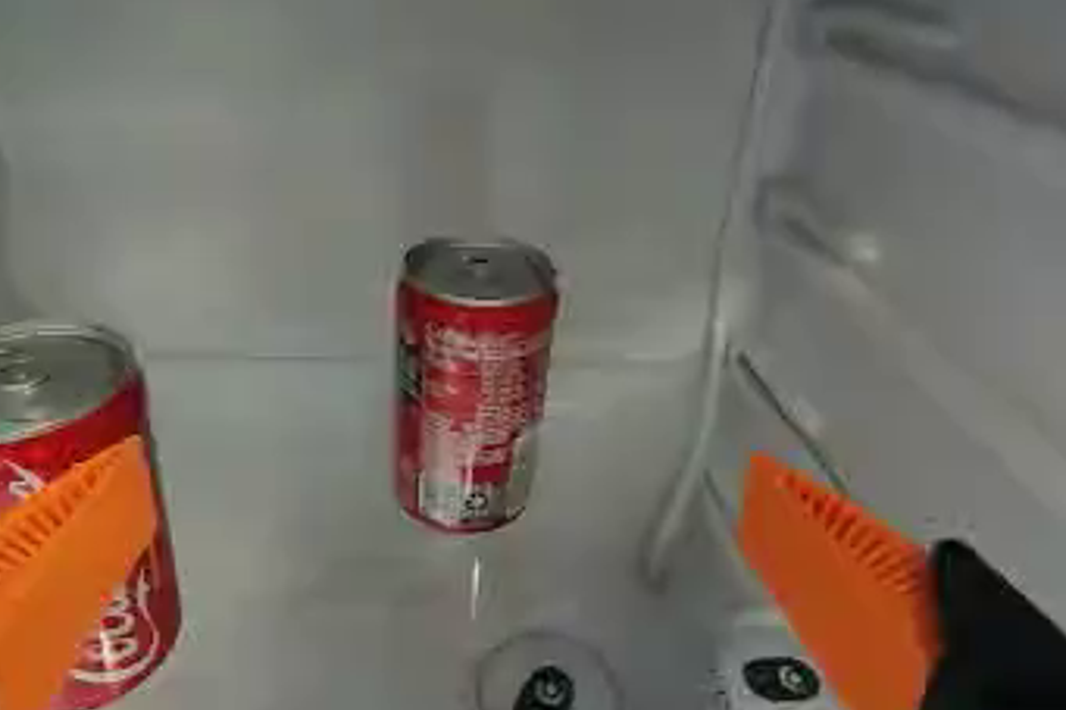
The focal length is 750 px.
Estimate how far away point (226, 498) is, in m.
0.433
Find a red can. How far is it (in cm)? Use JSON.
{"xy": [476, 301], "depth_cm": 24.3}
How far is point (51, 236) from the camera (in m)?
0.367
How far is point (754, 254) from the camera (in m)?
0.389
